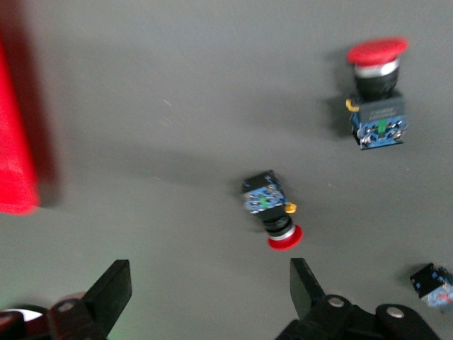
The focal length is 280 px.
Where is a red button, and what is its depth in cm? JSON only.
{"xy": [381, 51], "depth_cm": 19.9}
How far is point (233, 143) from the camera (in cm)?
27.1
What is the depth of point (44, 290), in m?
0.44
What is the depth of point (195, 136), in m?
0.27
